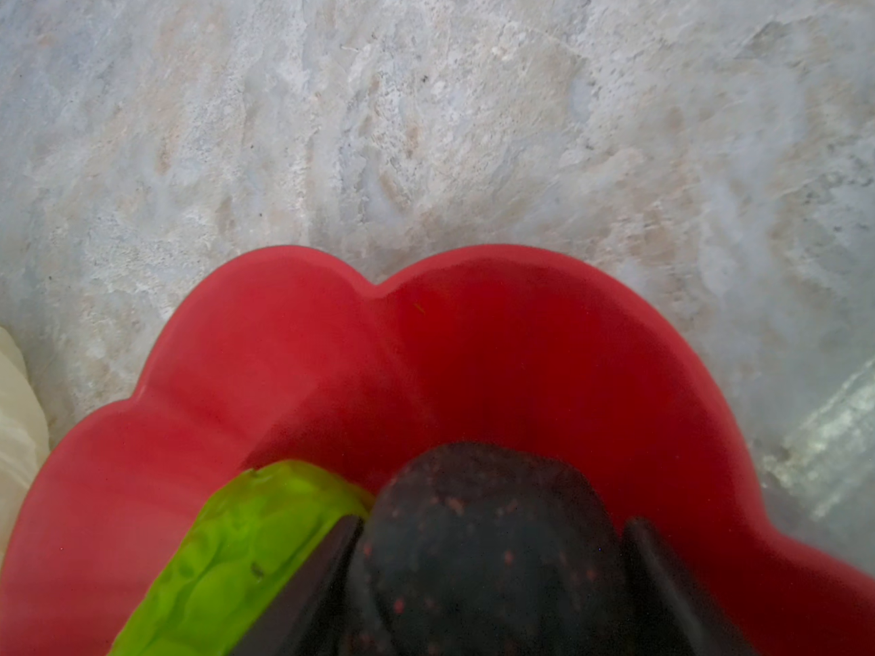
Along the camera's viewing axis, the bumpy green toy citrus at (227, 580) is 97 millimetres out.
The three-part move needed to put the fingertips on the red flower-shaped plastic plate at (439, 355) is 17 millimetres left, 19 millimetres up and 35 millimetres forward.
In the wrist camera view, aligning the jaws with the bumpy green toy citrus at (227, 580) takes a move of 58 millimetres left and 8 millimetres down.
